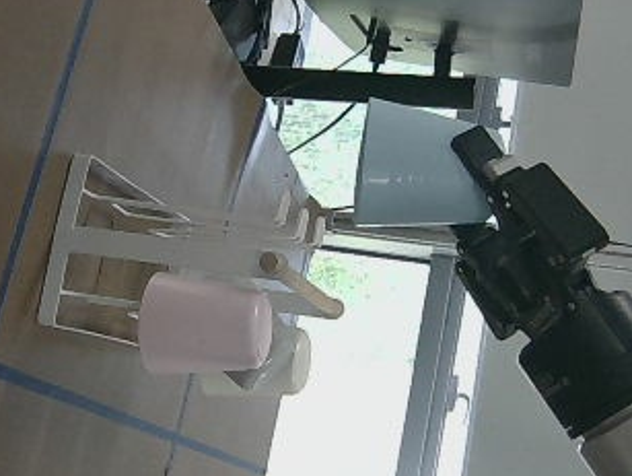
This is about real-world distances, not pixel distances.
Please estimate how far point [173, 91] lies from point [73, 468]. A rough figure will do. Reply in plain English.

Around 348 mm, point to point.

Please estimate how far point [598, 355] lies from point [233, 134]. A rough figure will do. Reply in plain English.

Around 584 mm, point to point.

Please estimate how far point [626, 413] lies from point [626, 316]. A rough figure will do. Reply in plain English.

Around 57 mm, point to point.

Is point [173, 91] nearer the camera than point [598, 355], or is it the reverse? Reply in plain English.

Going with point [598, 355].

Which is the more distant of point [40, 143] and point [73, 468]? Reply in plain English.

I think point [73, 468].

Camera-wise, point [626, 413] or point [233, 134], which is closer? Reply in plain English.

Point [626, 413] is the nearer one.

